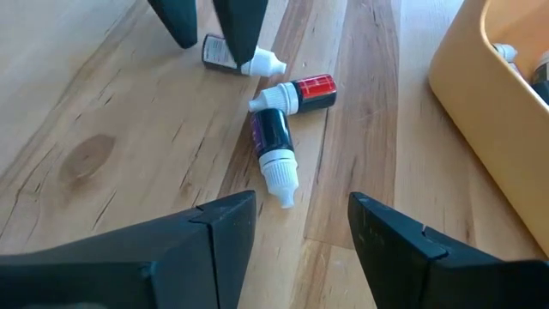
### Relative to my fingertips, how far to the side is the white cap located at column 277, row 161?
0.5 inches left.

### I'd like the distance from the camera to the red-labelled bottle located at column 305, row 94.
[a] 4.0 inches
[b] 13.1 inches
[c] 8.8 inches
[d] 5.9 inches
[d] 5.9 inches

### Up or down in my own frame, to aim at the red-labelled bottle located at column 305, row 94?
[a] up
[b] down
[a] up

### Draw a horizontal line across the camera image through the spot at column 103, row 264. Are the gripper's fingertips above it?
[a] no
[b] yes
[b] yes

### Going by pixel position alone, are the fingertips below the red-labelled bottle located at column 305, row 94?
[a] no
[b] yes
[b] yes

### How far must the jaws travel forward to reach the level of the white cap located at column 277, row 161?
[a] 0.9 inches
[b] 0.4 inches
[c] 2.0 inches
[a] 0.9 inches

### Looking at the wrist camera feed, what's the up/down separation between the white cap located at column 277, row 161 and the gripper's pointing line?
0.3 inches up.

